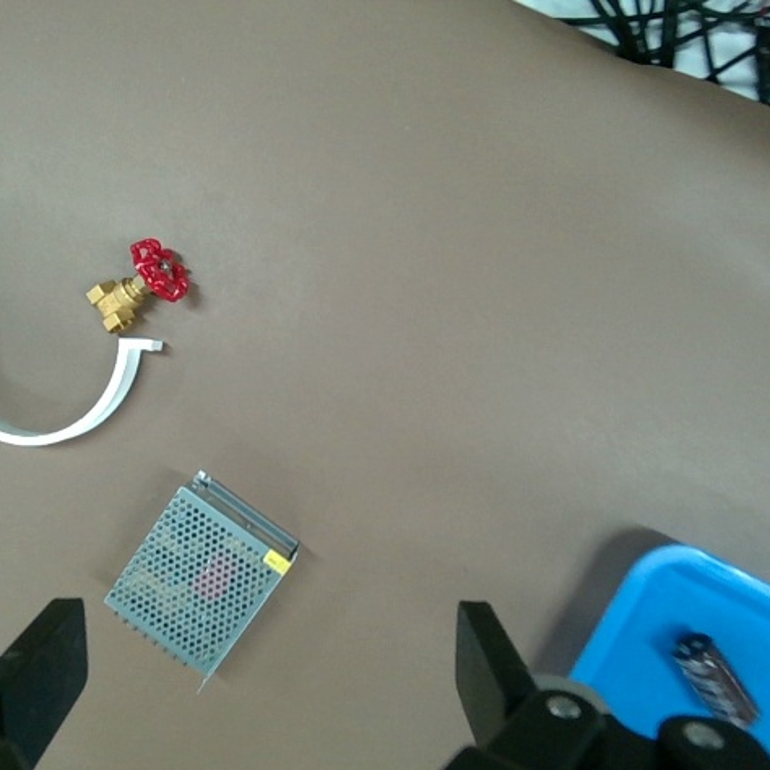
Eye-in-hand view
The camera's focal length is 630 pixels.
Query: Need depth of the red-handled brass valve from the camera. [meters]
Result: 0.466
Query: Width of the capacitor please. [meters]
Result: 0.030
